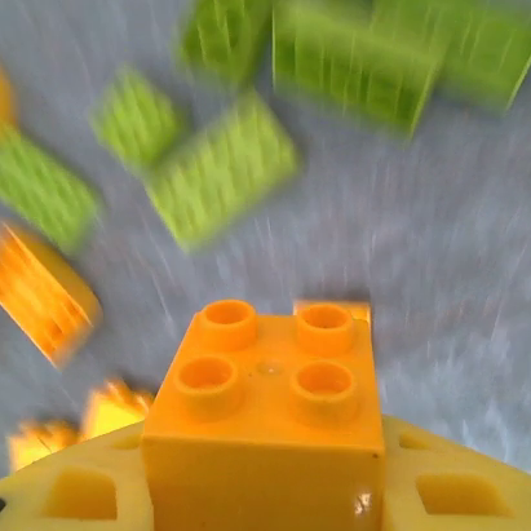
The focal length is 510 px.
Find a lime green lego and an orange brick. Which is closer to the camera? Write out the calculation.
Lime green lego: pixel (244, 155), depth ≈ 21.2 cm
Orange brick: pixel (264, 436), depth ≈ 6.2 cm
Depths: 6.2 < 21.2
Closer: orange brick
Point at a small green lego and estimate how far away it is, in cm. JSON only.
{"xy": [20, 173], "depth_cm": 25.4}
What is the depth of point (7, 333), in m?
0.271
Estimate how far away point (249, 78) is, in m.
0.228
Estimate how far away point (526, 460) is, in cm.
20.3
